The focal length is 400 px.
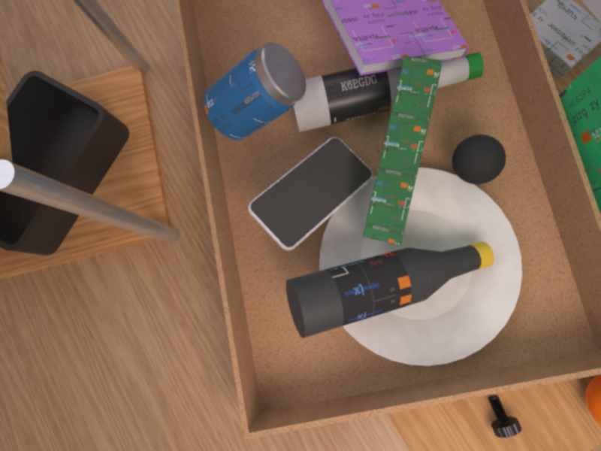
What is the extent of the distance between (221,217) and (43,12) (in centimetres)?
44.9

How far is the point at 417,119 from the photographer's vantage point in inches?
16.21

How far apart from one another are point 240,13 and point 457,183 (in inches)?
14.98

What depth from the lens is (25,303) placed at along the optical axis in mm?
530

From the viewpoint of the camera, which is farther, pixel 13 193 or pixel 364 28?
pixel 364 28

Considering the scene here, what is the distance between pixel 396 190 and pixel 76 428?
48.1 cm

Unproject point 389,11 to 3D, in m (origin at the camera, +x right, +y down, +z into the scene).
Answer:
(0.105, -0.251, 0.470)

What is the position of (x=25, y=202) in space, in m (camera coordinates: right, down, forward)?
(-0.371, -0.031, 0.539)

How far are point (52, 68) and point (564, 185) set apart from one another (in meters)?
0.700

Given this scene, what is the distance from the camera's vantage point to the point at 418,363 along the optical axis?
446mm

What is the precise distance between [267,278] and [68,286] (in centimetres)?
26.6

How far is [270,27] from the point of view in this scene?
56.0cm

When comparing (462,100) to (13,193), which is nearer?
(13,193)

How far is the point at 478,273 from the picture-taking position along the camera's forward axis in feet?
1.547

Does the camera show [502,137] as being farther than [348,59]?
No

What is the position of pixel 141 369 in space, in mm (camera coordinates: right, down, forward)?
(-199, 180, 501)

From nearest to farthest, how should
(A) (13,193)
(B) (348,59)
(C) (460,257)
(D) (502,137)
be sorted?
(A) (13,193) < (C) (460,257) < (D) (502,137) < (B) (348,59)

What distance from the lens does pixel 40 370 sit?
0.513 meters

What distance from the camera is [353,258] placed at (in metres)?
0.488

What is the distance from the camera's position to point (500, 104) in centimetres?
51.0

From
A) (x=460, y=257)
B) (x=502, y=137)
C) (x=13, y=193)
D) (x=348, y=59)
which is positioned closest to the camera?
(x=13, y=193)

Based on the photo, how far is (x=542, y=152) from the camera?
47.4 centimetres

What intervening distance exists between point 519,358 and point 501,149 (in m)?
0.239
